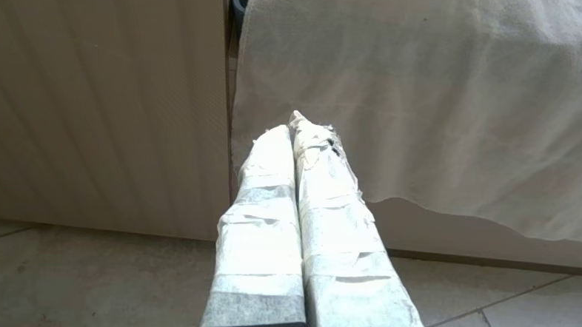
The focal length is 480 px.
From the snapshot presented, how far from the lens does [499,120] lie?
421 millimetres

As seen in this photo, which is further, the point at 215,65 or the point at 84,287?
the point at 84,287

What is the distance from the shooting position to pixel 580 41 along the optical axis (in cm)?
36.8

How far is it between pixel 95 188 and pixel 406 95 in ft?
1.255

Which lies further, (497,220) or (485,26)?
(497,220)

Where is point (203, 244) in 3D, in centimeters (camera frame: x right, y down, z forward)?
(-13.7, 12.5, 72.0)

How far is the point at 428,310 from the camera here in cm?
70.1

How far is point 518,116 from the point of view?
16.41 inches

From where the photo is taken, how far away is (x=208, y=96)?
0.403 m

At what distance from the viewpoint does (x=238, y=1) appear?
354 millimetres

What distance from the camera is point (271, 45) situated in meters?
0.369

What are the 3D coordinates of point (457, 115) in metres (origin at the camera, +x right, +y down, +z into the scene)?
(0.141, -0.041, 0.417)

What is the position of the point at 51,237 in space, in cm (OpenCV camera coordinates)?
(-37.2, 11.5, 70.3)

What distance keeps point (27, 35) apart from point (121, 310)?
0.436 m

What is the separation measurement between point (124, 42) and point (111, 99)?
79mm

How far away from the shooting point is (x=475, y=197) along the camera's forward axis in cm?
52.9

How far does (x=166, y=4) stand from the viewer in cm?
32.1

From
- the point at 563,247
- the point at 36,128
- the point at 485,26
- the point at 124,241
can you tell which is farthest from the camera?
the point at 124,241

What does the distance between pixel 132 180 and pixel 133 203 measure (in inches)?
2.42

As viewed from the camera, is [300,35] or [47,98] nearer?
[300,35]

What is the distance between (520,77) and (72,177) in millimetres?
476

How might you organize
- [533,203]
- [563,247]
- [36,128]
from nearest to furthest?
[36,128] < [533,203] < [563,247]

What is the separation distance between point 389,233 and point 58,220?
18.44 inches
